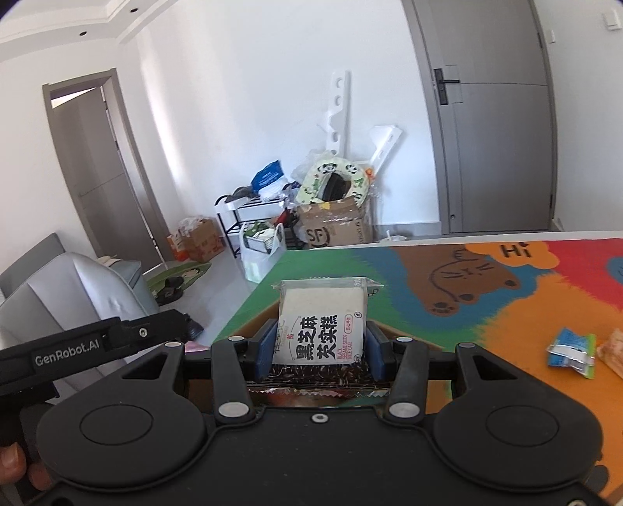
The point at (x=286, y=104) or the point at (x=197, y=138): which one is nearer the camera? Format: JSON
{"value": "point at (x=286, y=104)"}

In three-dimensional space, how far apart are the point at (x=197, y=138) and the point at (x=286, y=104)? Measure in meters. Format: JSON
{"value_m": 0.84}

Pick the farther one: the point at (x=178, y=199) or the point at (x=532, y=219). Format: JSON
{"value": "point at (x=178, y=199)"}

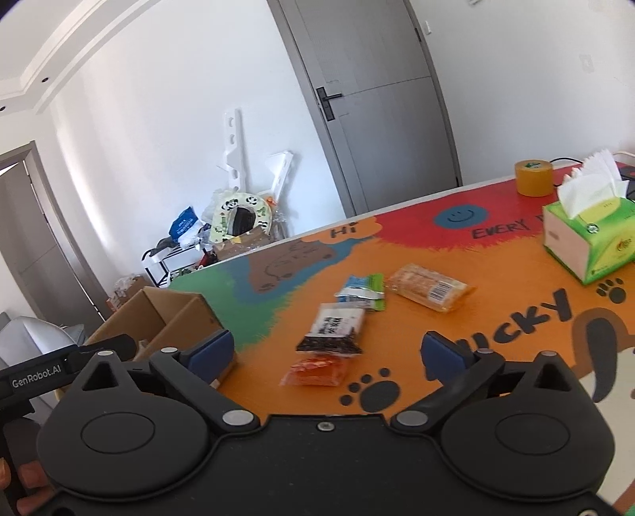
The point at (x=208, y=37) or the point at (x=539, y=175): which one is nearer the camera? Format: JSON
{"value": "point at (x=539, y=175)"}

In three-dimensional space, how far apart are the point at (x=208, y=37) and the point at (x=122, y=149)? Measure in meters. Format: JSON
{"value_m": 1.06}

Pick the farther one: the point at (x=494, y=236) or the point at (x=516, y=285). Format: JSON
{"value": "point at (x=494, y=236)"}

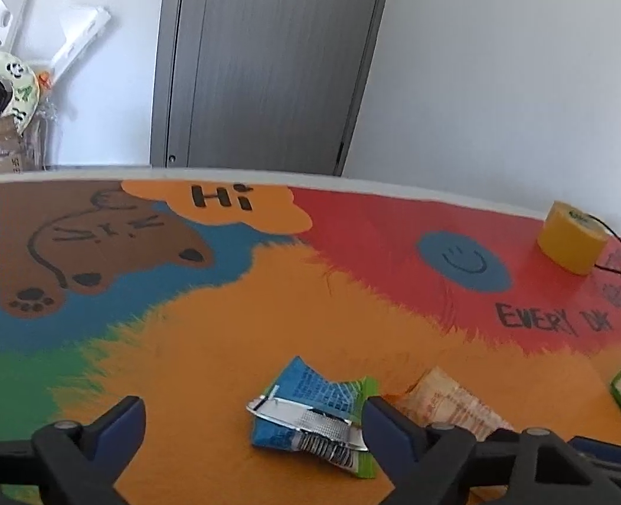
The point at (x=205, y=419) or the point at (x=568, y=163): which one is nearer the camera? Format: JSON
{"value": "point at (x=205, y=419)"}

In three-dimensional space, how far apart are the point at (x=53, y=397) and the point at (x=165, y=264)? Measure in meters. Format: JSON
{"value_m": 0.12}

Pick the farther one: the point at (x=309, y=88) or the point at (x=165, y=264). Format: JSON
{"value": "point at (x=309, y=88)"}

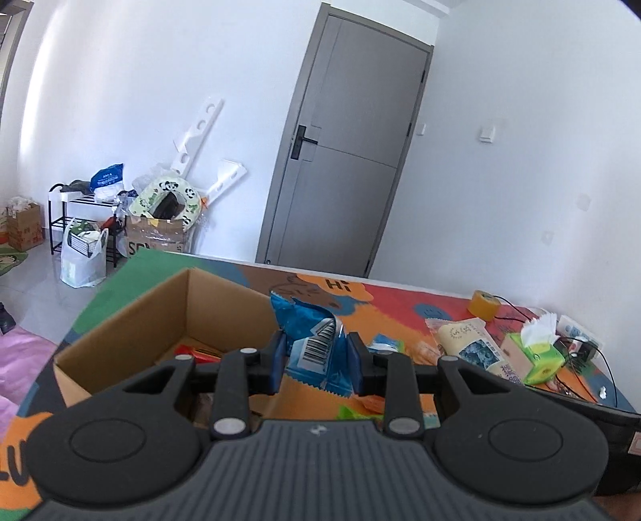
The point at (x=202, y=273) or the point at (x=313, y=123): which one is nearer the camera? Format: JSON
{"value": "point at (x=202, y=273)"}

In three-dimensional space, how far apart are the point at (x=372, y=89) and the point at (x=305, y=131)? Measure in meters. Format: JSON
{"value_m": 0.55}

